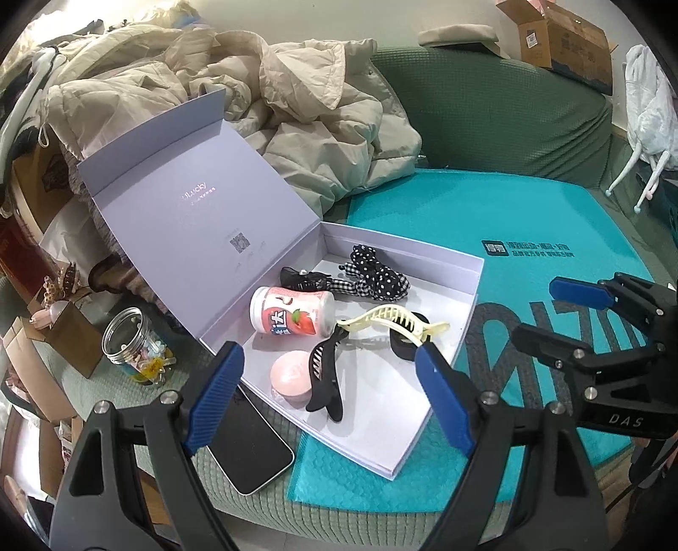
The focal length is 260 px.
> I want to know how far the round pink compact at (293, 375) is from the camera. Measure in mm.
228 mm
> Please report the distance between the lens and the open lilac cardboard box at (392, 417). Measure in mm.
203 mm
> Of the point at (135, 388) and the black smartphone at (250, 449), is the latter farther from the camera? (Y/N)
N
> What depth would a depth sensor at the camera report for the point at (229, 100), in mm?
330 mm
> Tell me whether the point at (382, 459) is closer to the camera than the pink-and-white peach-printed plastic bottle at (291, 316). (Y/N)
Y
